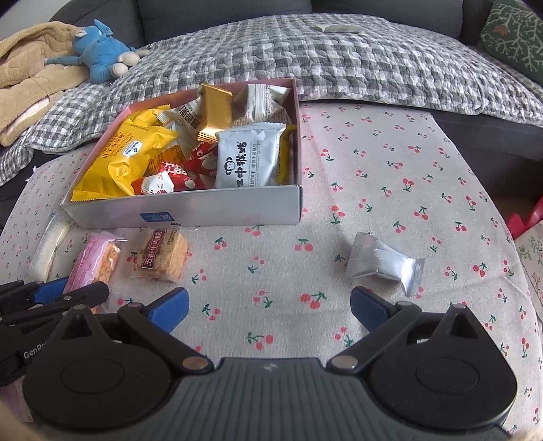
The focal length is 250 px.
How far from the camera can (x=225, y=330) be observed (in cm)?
16.4

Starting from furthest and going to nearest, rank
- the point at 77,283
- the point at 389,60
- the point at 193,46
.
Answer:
the point at 193,46, the point at 389,60, the point at 77,283

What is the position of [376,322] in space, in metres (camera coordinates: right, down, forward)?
(0.046, 0.040, 0.096)

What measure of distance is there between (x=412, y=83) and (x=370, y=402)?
0.40m

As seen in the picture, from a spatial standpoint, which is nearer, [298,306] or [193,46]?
[298,306]

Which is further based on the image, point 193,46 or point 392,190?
point 193,46

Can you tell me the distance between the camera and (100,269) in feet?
0.59

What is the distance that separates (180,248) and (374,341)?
16.3cm

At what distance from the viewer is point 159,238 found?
189 mm

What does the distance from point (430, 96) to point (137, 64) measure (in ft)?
2.11

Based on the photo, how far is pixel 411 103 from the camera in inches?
11.34

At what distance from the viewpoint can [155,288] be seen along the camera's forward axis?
7.37 inches

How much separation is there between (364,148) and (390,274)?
0.16 metres

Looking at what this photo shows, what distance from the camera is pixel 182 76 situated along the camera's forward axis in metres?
0.33

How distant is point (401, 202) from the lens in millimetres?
209

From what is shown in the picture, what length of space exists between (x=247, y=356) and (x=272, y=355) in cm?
1.6

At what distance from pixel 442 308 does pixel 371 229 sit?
88mm

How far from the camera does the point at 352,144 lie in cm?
25.9

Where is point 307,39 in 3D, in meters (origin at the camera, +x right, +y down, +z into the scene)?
(0.059, -0.295, 0.306)

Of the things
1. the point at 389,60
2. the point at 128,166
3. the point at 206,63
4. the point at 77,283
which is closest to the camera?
the point at 77,283

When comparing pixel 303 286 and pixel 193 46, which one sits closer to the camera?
pixel 303 286

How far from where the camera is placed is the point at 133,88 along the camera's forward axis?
0.34m

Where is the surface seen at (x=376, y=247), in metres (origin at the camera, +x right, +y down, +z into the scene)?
(0.077, 0.012, 0.169)
